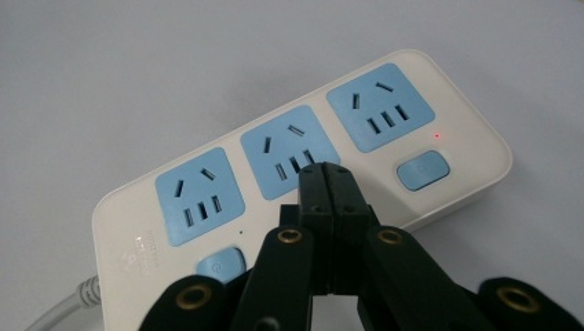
If the strip were pulled directly toward the blue button near (422,170), would it move to the right or left in the image?
(A) right (B) left
Answer: (A) right
To put a marker next to the strip on the side farthest from the blue button near (422,170), should it go on the right or left of the strip in the photo?
(A) left (B) right
Answer: (A) left
